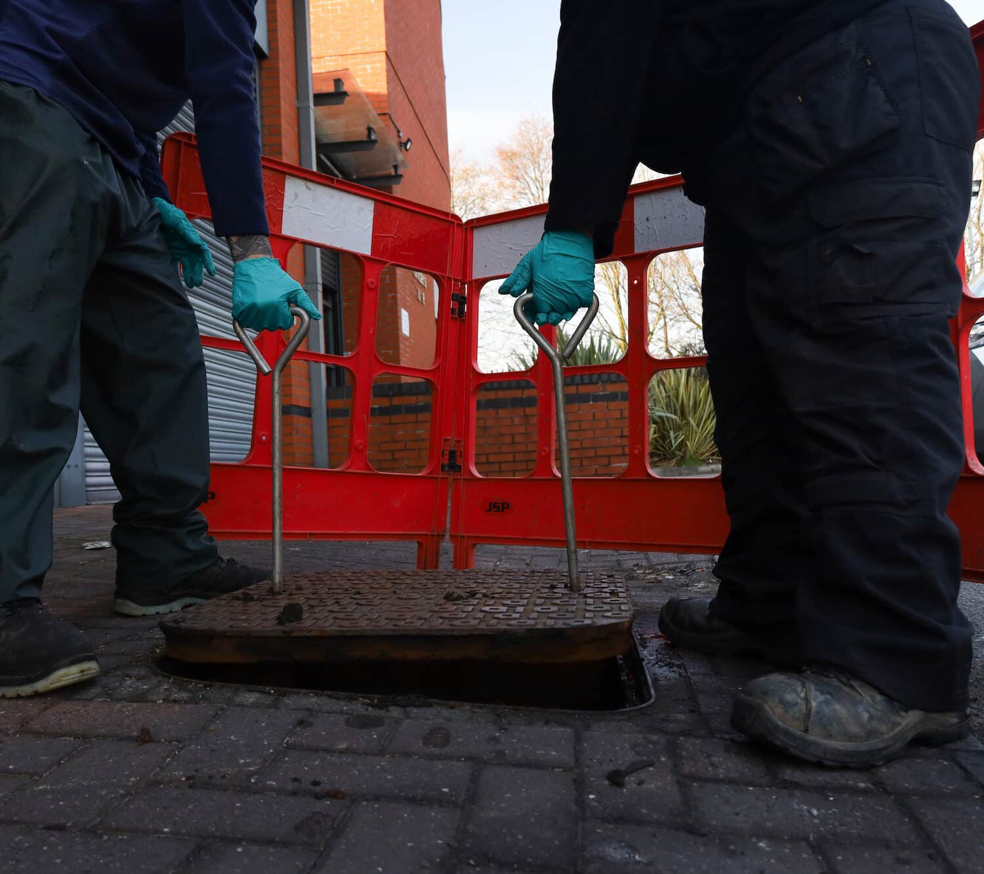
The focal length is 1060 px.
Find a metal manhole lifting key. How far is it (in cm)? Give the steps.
Location: (560, 406)
Edge pixels: (531, 294), (574, 589)
Size in the image = sqrt((574 - 531)^2 + (589 - 294)^2) = 298 px
True size: about 43.9 cm
Depth = focal length * true size / size in the image = 1060 * 43.9 / 298 = 156.2 cm
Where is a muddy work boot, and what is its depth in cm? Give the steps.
Location: (838, 718)
Edge pixels: (733, 705), (965, 734)
Size in the image = sqrt((965 - 733)^2 + (734 - 705)^2) = 234 px
True size: about 26.0 cm
Depth = focal length * true size / size in the image = 1060 * 26.0 / 234 = 117.8 cm
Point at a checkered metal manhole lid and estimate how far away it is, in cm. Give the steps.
Location: (409, 610)
Edge pixels: (164, 621), (629, 606)
Size in the image = sqrt((629 - 164)^2 + (621 - 606)^2) = 465 px
True size: about 63.4 cm
Depth = focal length * true size / size in the image = 1060 * 63.4 / 465 = 144.5 cm
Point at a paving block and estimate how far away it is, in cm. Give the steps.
Location: (227, 816)
Edge pixels: (109, 814), (336, 818)
Size in the image = sqrt((336 - 109)^2 + (818 - 814)^2) = 227 px
True size: about 22.8 cm
Depth = focal length * true size / size in the image = 1060 * 22.8 / 227 = 106.5 cm
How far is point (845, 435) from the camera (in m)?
1.227
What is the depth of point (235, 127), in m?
1.631
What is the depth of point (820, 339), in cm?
125.4
